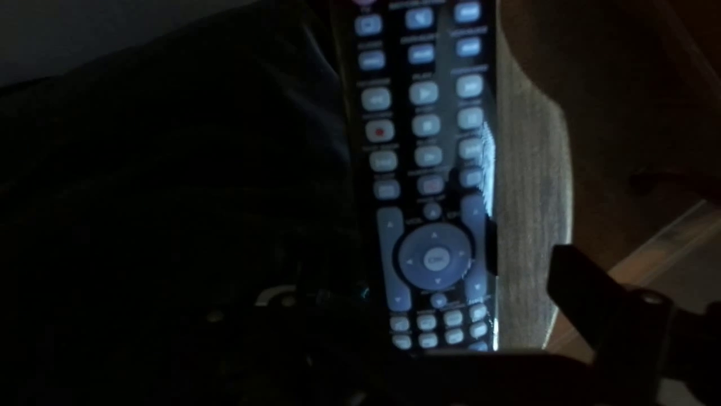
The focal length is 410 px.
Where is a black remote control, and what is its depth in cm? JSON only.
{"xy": [414, 44], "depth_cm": 12.0}
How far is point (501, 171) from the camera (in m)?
0.167
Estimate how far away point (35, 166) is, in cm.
23.1
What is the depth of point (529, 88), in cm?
15.6
